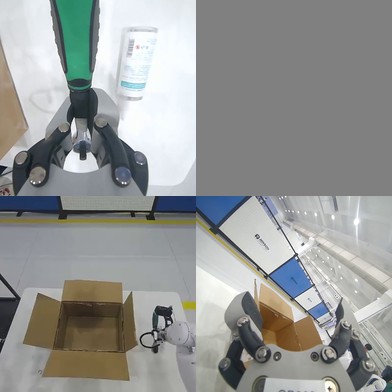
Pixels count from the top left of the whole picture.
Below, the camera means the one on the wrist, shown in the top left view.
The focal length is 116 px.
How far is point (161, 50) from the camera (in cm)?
16.2
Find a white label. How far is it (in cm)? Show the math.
Pixel: (137, 63)
Edge pixels: (129, 96), (141, 32)
Apparent size = sqrt((141 - 129)**2 + (96 - 32)**2) = 65 px
True size ~ 8.5 cm
Distance = focal length * true size / apparent size = 116 * 8.5 / 65 = 15.2 cm
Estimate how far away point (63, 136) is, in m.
0.08
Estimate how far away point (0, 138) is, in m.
0.21
